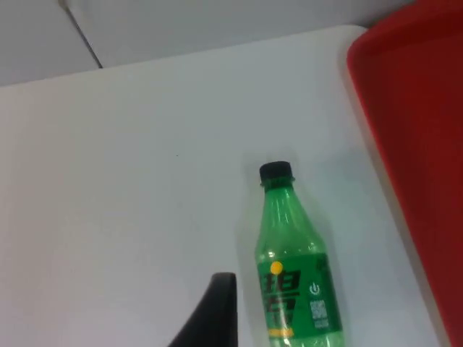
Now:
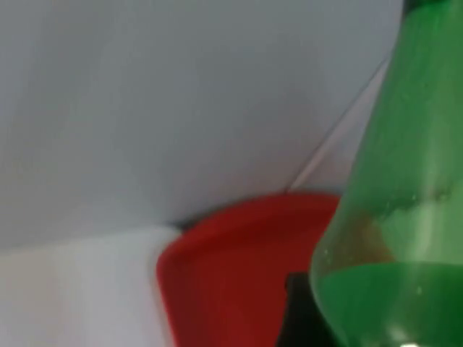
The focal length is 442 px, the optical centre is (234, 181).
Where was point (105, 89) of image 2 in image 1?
out of view
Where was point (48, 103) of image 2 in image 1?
out of view
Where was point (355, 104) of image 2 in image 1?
out of view
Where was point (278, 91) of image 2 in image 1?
out of view
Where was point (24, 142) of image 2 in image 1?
out of view
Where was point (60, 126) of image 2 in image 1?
out of view
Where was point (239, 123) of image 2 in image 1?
out of view
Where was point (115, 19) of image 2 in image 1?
out of view
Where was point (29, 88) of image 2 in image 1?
out of view
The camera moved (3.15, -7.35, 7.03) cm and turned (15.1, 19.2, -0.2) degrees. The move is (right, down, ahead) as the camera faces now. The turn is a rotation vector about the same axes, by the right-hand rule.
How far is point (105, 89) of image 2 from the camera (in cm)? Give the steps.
Same point in image 1: out of view, so can't triangulate
Depth by eye ≈ 25.2 cm
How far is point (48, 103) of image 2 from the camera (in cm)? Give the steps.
Same point in image 1: out of view, so can't triangulate
Depth by eye ≈ 24.7 cm
